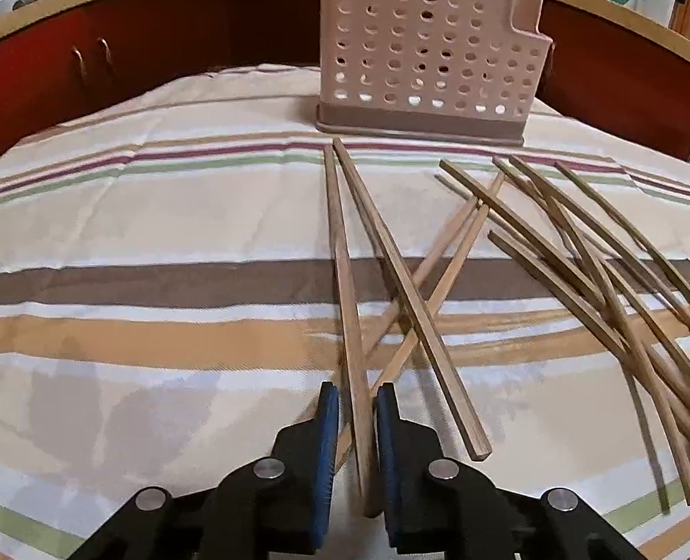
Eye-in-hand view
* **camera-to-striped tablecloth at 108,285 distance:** 17.5 centimeters
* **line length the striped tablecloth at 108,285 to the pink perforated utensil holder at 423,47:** 25.8 centimeters
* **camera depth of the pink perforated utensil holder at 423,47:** 24.0 centimeters
